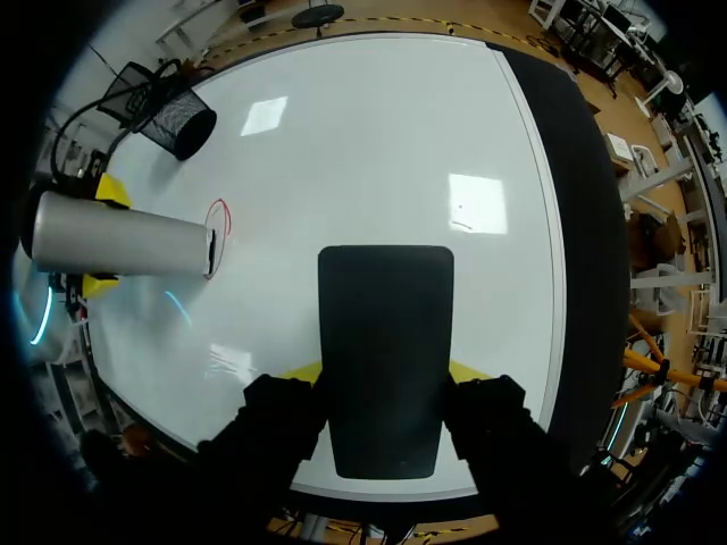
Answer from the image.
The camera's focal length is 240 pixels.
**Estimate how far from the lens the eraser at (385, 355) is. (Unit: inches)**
3.4 in

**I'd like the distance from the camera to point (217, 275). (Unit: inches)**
7.7 in

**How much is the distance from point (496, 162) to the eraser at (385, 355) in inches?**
7.9 in

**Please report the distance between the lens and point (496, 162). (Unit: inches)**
7.4 in

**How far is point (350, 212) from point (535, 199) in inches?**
6.8 in

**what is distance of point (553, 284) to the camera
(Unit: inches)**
7.0 in

